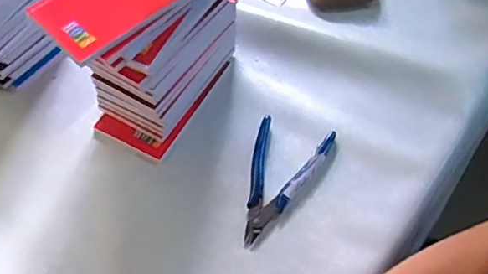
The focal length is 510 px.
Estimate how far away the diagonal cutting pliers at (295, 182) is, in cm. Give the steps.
Edges: (335, 143), (244, 237)
True span parallel to the image plane ≈ 11.7 cm
Apparent span = √((335 − 244)² + (237 − 143)²) = 131 px
Distance = focal length × true span ÷ apparent span = 510 × 11.7 ÷ 131 = 45.5 cm
